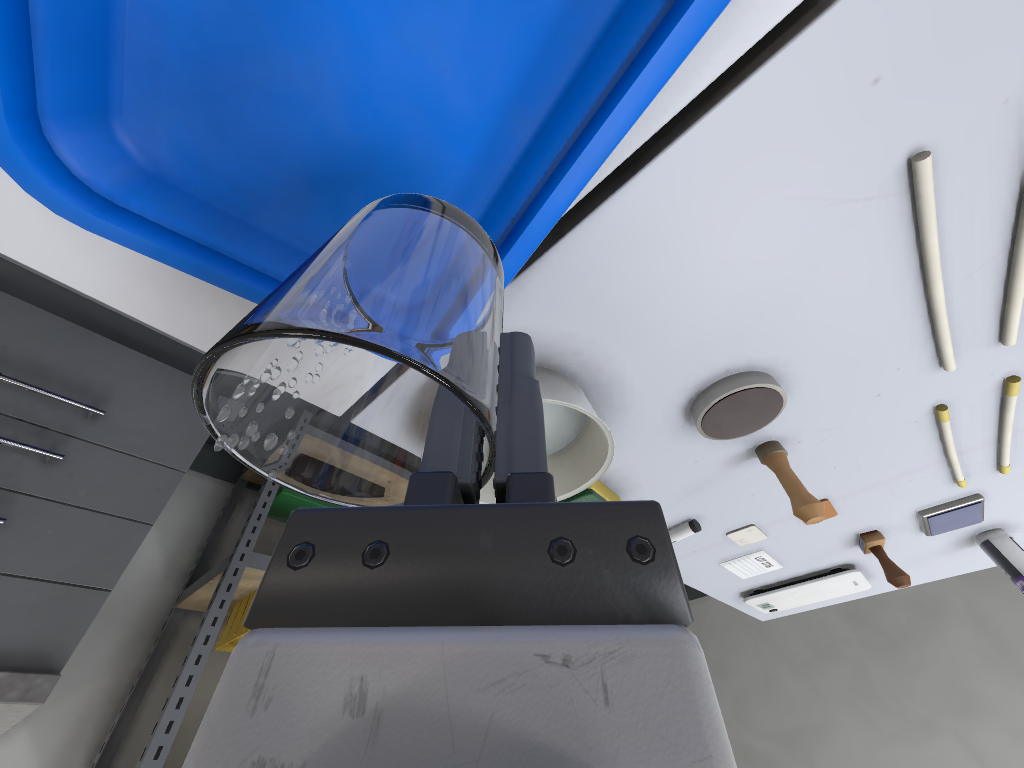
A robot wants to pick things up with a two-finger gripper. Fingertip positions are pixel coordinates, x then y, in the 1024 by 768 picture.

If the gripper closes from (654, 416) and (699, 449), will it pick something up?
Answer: No

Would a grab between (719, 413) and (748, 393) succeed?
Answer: No

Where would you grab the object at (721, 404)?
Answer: [[688, 425], [783, 379]]

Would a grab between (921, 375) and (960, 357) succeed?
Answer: No

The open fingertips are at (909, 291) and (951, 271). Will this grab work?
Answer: Yes

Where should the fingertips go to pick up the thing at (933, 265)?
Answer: [[907, 299], [955, 274]]

